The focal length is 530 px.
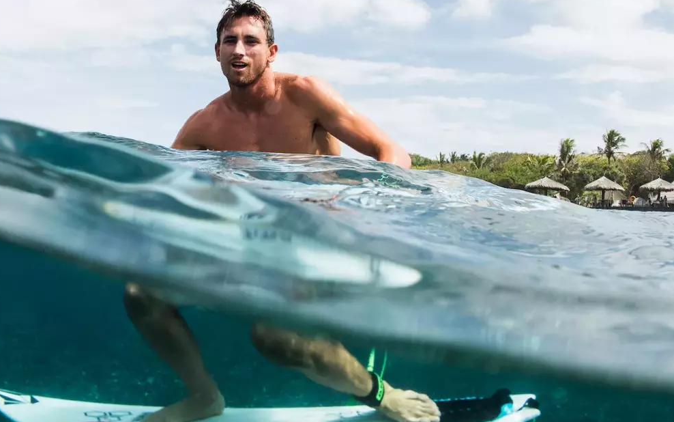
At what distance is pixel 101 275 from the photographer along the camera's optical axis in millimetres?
2549

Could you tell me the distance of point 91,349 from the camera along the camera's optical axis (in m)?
4.05

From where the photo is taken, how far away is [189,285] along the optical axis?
7.04 feet

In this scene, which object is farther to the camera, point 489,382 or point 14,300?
point 14,300

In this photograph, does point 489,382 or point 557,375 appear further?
point 489,382

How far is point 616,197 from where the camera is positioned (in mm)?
49723

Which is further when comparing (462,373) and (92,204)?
(462,373)

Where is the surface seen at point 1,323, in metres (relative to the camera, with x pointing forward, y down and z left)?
(4.05, 0.88, 2.63)

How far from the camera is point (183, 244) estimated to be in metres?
1.99

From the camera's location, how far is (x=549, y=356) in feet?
6.82

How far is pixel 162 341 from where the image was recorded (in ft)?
10.1

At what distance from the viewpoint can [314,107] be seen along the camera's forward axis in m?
3.55

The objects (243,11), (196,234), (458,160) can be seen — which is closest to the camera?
(196,234)

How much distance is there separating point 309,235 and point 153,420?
1.65 m

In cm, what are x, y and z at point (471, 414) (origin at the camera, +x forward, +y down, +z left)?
(309, 118, -78)

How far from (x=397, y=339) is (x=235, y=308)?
71cm

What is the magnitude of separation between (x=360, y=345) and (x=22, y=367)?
3.05 metres

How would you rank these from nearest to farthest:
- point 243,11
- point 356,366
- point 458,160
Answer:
point 356,366, point 243,11, point 458,160

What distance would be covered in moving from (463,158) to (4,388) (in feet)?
237

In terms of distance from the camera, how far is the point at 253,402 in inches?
166

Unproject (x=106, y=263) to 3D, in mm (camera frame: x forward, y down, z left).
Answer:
(2277, 228, 1008)

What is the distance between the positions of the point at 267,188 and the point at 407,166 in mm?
1276

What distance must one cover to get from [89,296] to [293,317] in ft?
5.94
